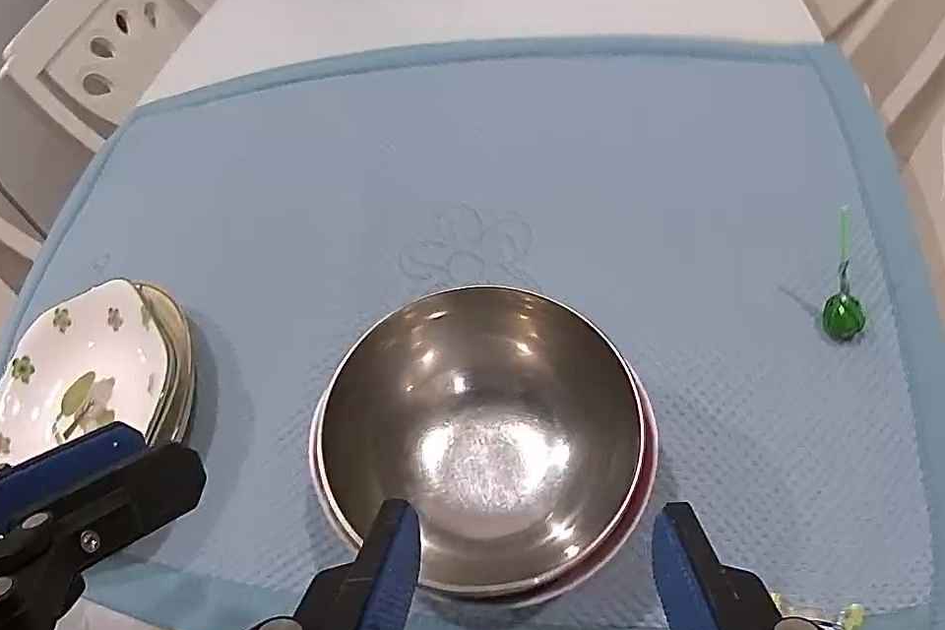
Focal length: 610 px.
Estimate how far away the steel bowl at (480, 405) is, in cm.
23.4
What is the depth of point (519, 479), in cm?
23.8
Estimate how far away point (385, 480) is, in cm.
22.9
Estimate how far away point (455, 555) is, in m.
0.220
